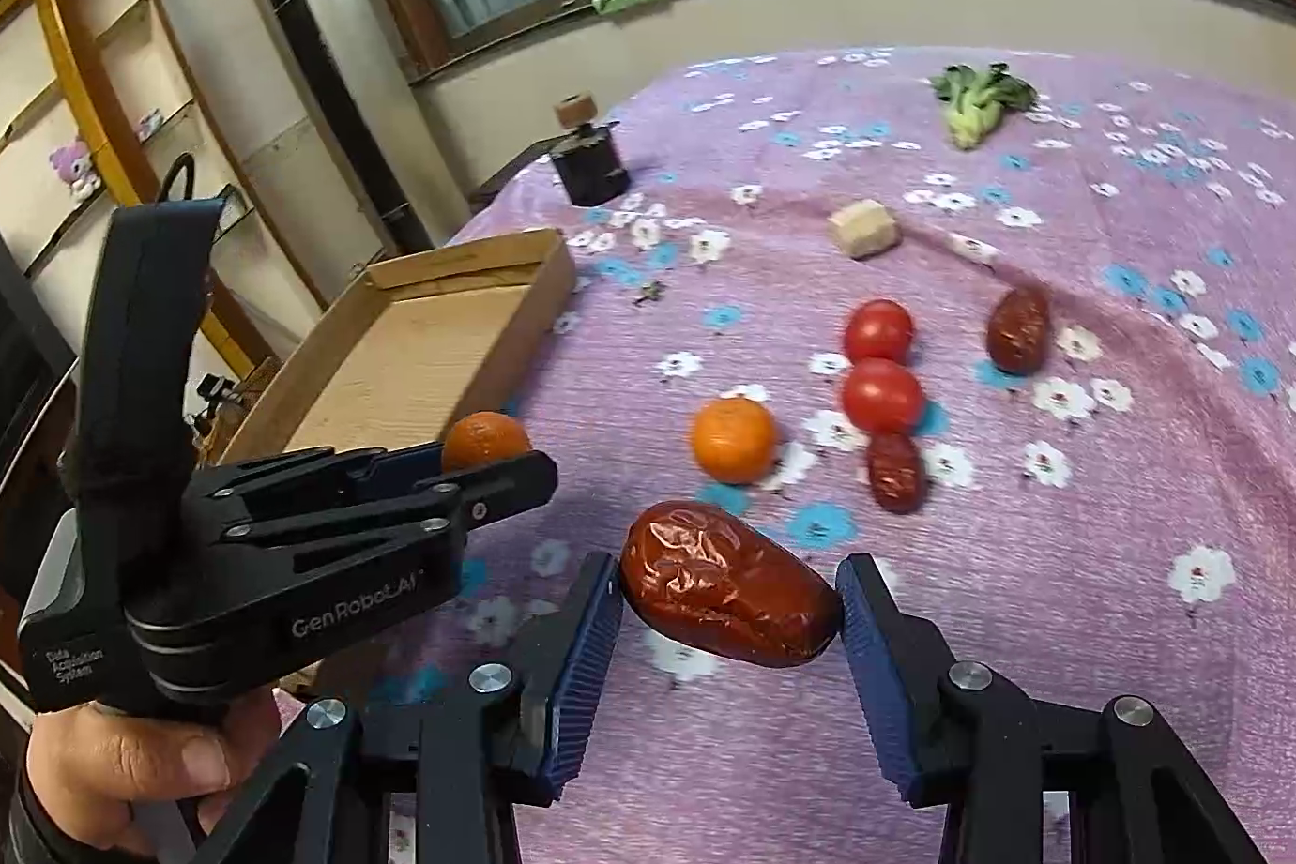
Question: If you crop this photo a little at a time from the bottom edge, which of the wooden block @ (x=863, y=227) or the wrinkled red date @ (x=702, y=578) gets cut off first?
Answer: the wrinkled red date

Question: Using a heat-style depth colormap where near is light and far is dark, would the wrinkled red date @ (x=702, y=578) or the wooden block @ (x=863, y=227) be the lighter patch? Answer the wooden block @ (x=863, y=227) or the wrinkled red date @ (x=702, y=578).
Answer: the wrinkled red date

Question: To push the green vegetable @ (x=979, y=99) off the nearer of the photo's left and right edges, which side of it do I poke, right or left?
Answer: left

Question: Would a camera move just long enough to touch the wrinkled red date @ (x=702, y=578) be too short to touch the wooden block @ (x=863, y=227)?
Answer: yes

Question: To drop the green vegetable @ (x=979, y=99) out of the shot soonest, which way should the camera pan, left or right?
Answer: left

